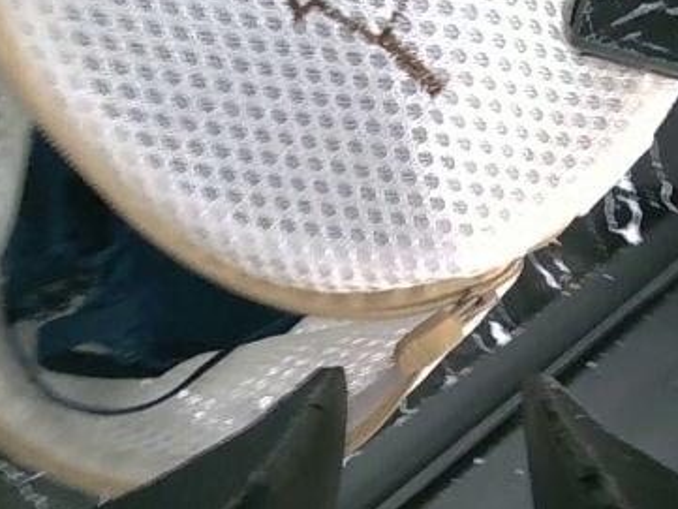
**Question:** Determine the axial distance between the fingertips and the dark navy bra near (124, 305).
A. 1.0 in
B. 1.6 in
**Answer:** B. 1.6 in

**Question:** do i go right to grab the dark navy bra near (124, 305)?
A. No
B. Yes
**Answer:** A. No

